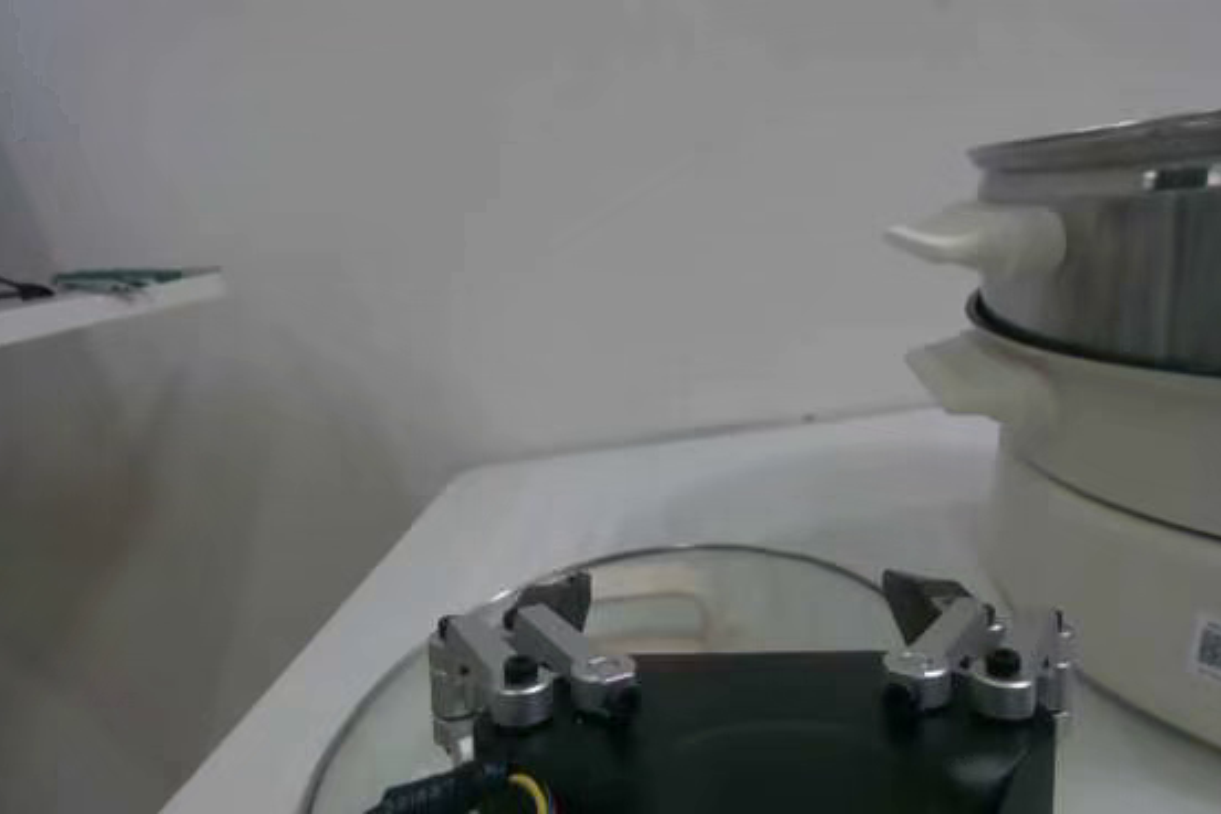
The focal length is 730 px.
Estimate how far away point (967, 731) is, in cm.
14.4
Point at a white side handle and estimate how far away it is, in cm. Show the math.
Location: (983, 383)
Edge pixels: (967, 411), (998, 353)
Size in the image = √((998 − 967)² + (411 − 353)²) = 66 px
Real size ≈ 2.7 cm
Depth = focal length × real size / size in the image = 730 × 2.7 / 66 = 29.9 cm
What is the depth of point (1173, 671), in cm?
25.5
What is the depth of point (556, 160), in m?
0.621
